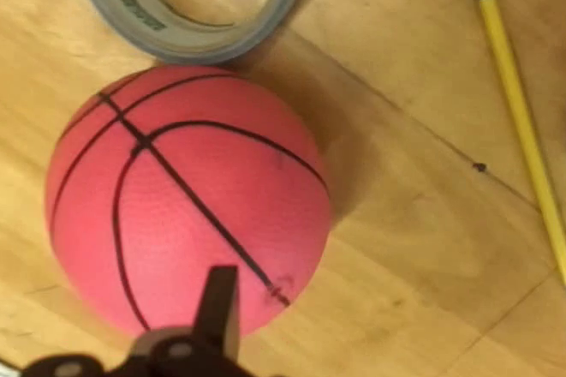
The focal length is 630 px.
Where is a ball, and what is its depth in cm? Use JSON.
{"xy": [187, 191], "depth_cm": 22.0}
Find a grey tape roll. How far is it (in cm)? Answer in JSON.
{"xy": [187, 41], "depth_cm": 26.4}
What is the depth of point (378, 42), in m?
0.288
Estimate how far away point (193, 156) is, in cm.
22.1
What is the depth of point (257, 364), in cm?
38.3
